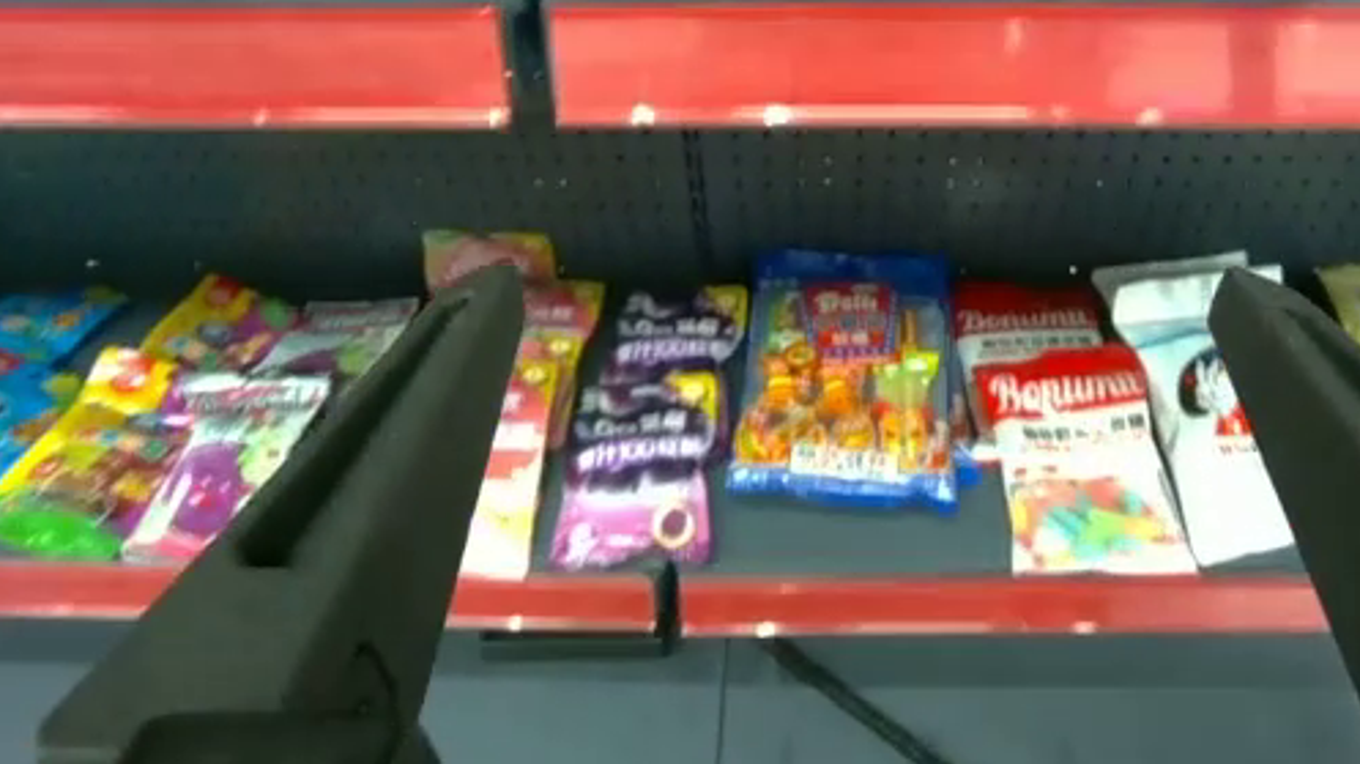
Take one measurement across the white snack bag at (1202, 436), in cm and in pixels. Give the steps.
Real span ~ 21.0 cm
Edges: (1160, 278), (1235, 556)
Apparent span = sqrt((1235 - 1160)**2 + (556 - 278)**2) = 288 px
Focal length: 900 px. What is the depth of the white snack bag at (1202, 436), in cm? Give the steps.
Distance from the camera = focal length * real span / apparent span = 900 * 21.0 / 288 = 65.6 cm
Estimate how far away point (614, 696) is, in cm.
90.8
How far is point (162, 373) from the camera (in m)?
0.711
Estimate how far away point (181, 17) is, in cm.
31.3
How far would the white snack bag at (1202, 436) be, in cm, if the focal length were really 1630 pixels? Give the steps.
Distance from the camera = focal length * real span / apparent span = 1630 * 21.0 / 288 = 118.9 cm
